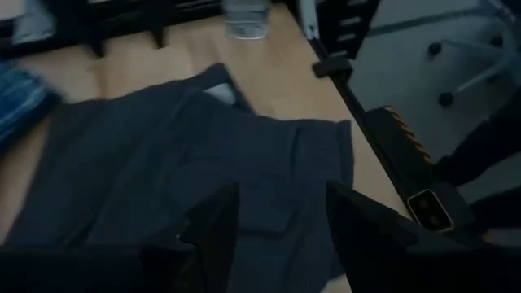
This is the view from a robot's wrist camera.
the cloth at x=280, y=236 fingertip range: 6 inches
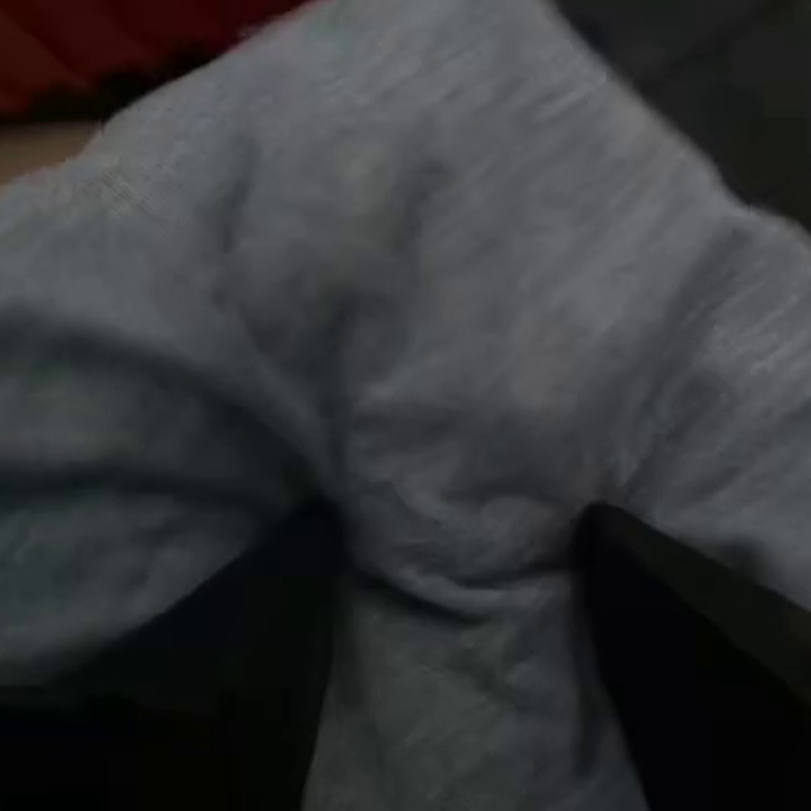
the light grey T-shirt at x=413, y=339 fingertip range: 1 inch
